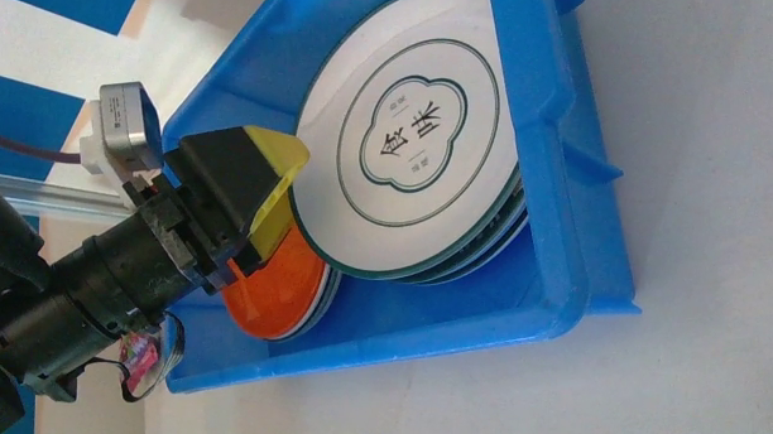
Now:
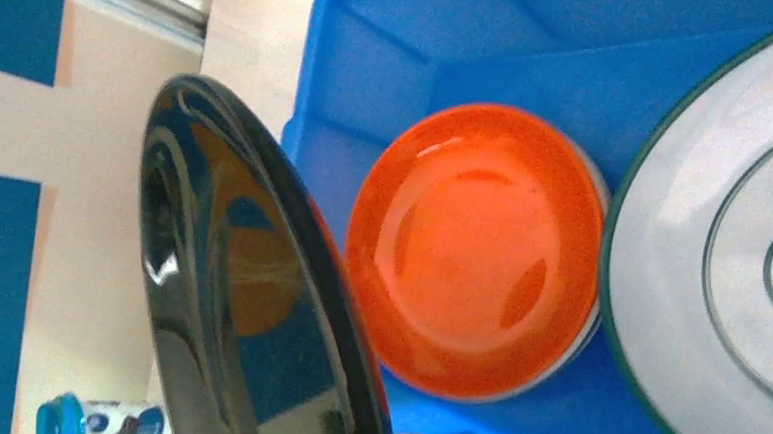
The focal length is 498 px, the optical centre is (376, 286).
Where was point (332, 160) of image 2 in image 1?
hidden
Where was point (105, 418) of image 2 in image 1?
out of view
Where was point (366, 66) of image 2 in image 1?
hidden
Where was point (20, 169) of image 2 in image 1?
hidden
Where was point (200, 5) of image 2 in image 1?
hidden
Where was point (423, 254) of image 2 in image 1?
hidden
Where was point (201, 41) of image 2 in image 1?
hidden
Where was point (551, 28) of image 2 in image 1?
[282, 109]
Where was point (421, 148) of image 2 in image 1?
hidden
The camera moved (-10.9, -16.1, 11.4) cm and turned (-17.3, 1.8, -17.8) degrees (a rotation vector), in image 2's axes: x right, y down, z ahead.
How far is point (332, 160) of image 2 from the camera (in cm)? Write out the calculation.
In image 1: hidden, so can't triangulate
Depth ≈ 28.8 cm
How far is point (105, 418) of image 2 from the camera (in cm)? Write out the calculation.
In image 1: out of view, so can't triangulate
Depth ≈ 53.6 cm
